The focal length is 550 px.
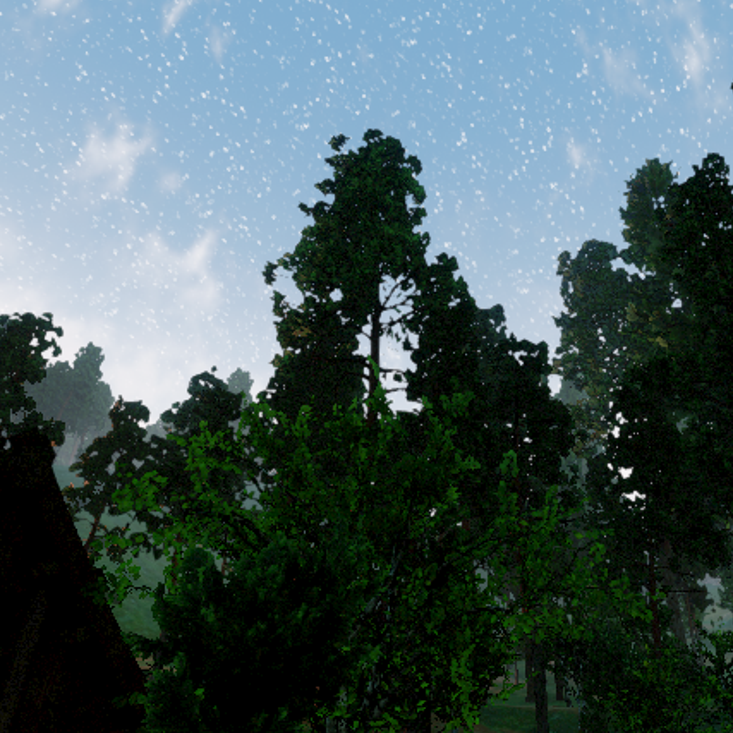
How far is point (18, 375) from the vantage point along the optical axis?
2327 inches

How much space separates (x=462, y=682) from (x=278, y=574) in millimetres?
4628

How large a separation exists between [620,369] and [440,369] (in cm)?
4504

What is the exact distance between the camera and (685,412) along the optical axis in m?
65.2

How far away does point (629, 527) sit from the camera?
125 feet

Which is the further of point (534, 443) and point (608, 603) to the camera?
point (608, 603)

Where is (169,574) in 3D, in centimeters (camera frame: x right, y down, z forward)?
(-266, 281, 794)

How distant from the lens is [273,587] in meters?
3.05

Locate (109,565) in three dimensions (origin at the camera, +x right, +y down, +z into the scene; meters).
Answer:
(-36.88, 28.43, 84.46)

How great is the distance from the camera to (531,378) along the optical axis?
46.4 meters

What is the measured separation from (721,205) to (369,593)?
144 ft

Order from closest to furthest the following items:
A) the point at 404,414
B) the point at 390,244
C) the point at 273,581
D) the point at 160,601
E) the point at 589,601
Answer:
the point at 273,581 → the point at 160,601 → the point at 589,601 → the point at 404,414 → the point at 390,244

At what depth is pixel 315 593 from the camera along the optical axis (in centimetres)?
313

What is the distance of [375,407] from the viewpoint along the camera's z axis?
1043 cm

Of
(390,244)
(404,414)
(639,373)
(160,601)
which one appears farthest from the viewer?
(390,244)

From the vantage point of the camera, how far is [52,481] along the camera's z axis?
8307 millimetres

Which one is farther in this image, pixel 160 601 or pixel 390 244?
pixel 390 244

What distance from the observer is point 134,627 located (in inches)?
2687

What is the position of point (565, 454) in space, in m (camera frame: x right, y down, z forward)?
(16.41, 7.02, 44.59)

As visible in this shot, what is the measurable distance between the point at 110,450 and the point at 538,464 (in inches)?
1685

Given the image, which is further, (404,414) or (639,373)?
(404,414)

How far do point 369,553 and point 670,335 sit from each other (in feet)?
209

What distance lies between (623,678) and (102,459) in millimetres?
51327
